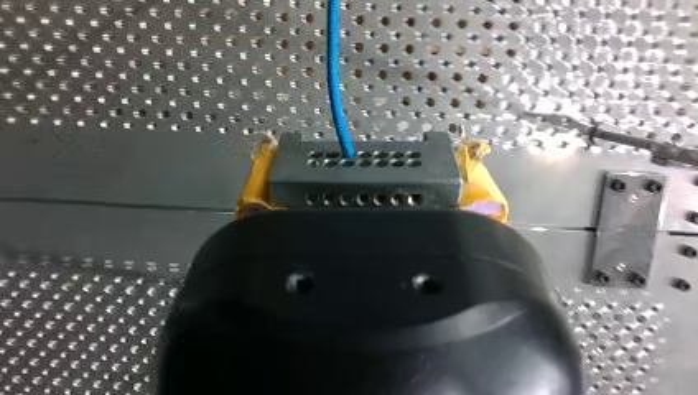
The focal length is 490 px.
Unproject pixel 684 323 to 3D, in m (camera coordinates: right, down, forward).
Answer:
(0.300, 0.108, 0.440)

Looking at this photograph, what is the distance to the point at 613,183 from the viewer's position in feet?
1.337

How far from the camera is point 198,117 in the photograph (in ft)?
1.349

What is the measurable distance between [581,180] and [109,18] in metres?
0.406

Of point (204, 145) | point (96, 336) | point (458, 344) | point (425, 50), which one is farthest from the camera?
point (96, 336)

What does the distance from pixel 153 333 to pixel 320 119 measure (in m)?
0.254

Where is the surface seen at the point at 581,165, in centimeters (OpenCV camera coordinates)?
(19.4, -3.1, 41.1)

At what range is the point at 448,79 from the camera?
0.397m

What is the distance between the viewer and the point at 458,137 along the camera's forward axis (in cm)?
40.7

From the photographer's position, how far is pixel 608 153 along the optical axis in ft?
1.335

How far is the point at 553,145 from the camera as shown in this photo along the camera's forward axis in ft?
1.337

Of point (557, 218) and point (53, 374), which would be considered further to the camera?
point (53, 374)

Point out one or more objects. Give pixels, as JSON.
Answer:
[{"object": "blue cable", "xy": [333, 74]}, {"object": "grey connector", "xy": [362, 168]}]

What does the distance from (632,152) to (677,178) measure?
0.045 meters

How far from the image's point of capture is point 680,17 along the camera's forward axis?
0.380m

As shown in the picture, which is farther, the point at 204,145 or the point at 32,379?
the point at 32,379

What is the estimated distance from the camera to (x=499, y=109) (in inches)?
15.81

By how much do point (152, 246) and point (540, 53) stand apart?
0.366 metres
